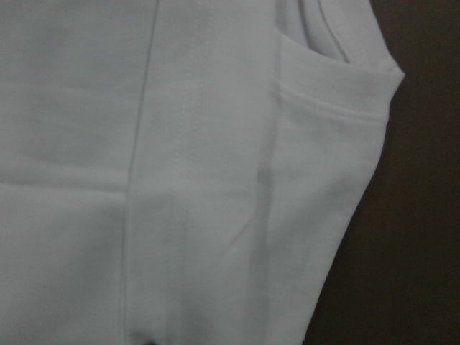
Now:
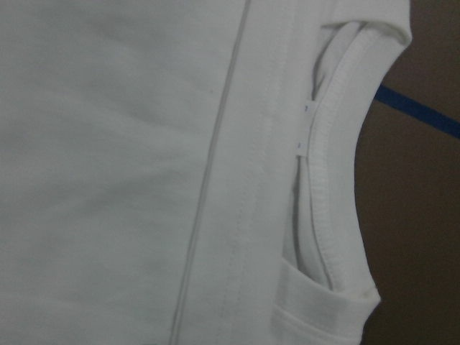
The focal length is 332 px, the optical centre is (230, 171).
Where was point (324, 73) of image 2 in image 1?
out of view
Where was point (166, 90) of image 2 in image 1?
out of view
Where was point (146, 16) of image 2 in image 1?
out of view
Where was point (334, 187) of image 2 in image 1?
out of view
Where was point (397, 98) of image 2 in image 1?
out of view
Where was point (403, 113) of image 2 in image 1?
out of view
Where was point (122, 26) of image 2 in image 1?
out of view
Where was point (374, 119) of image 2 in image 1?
out of view
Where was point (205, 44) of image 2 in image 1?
out of view
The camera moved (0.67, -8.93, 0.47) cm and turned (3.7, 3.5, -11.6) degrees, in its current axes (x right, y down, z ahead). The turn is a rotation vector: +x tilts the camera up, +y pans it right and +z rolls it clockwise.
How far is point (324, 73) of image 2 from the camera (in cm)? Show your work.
Same point in image 1: out of view, so can't triangulate
Depth ≈ 17.7 cm
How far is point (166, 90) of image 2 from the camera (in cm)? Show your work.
Same point in image 1: out of view, so can't triangulate
Depth ≈ 15.5 cm
